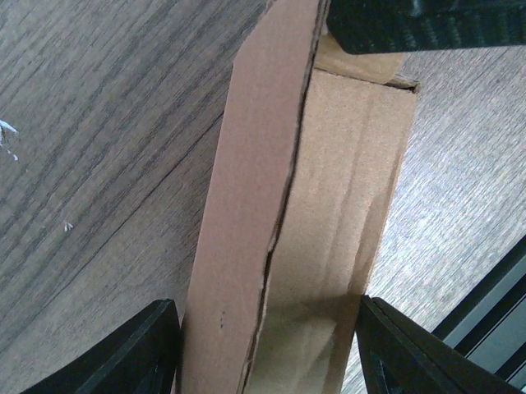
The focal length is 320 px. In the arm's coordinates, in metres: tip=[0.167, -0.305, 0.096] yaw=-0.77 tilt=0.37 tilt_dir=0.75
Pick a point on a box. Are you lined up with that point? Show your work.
Box: at (318, 118)
Going straight down, the gripper lands at: (268, 317)
Gap right in the picture ~ 0.012 m
Gap up in the picture ~ 0.055 m
Picture right, in the arm's axes = (cos(yaw), sin(yaw)) = (cos(-0.77), sin(-0.77)) = (0.718, -0.696)
Picture up, in the arm's axes = (-sin(yaw), cos(yaw)) = (0.696, 0.718)
Move = gap right * picture right + gap up * picture up = 0.012 * (0.718, -0.696) + 0.055 * (0.696, 0.718) = (0.047, 0.031) m
New position = tip + move = (0.167, -0.305) + (0.047, 0.031) = (0.214, -0.274) m
Length of the move = sqrt(0.047**2 + 0.031**2) = 0.056 m
Lined up (within 0.02 m)? 0.056 >= 0.02, so no
